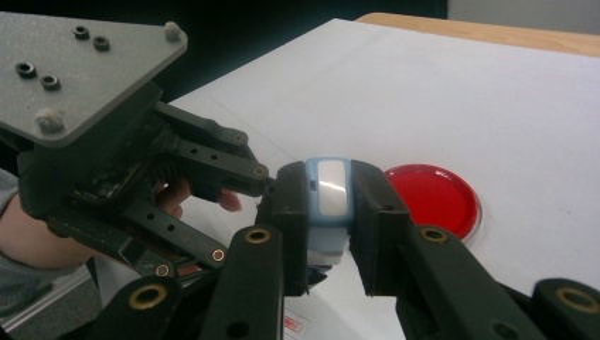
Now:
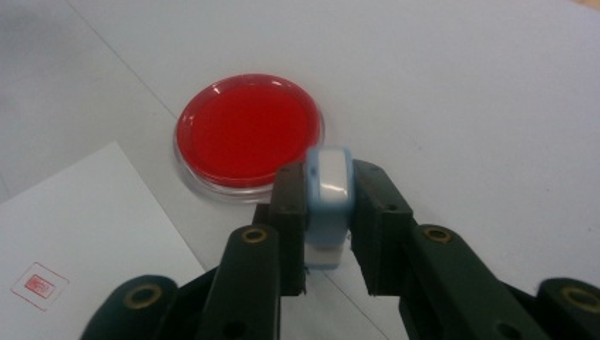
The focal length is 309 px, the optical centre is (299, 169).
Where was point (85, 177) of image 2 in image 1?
hidden
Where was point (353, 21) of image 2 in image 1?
[479, 115]
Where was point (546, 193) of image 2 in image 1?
out of view
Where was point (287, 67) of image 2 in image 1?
[434, 156]
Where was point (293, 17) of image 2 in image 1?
[426, 117]
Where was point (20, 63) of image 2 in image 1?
hidden
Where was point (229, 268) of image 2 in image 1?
on the gripper
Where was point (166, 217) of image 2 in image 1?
hidden
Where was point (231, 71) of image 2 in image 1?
[388, 163]
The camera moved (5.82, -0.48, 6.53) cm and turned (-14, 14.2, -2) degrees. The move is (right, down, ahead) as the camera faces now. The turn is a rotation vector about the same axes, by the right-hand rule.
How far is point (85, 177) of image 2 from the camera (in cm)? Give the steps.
Match in image 1: hidden, so can't triangulate
Depth ≈ 16.4 cm
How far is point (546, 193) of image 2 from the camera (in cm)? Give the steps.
Match in image 1: out of view, so can't triangulate
Depth ≈ 15.4 cm
